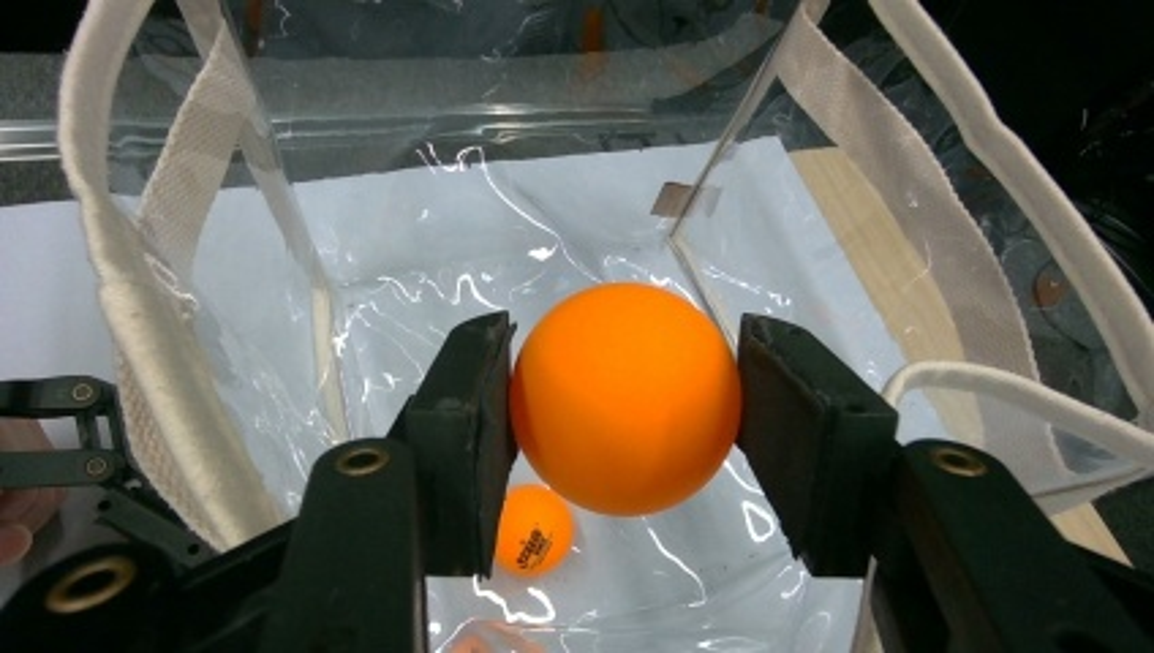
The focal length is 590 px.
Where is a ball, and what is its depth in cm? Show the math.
Location: (534, 531)
Opposite edges: (534, 485), (534, 575)
Size in pixels = 575 - 485 = 90 px
Real size ≈ 3.8 cm
Depth = focal length · real size / size in pixels = 590 · 3.8 / 90 = 24.9 cm
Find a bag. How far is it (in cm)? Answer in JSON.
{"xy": [374, 186], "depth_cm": 35.2}
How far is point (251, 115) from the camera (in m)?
0.18
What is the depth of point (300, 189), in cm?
34.9
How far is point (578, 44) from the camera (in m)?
0.29
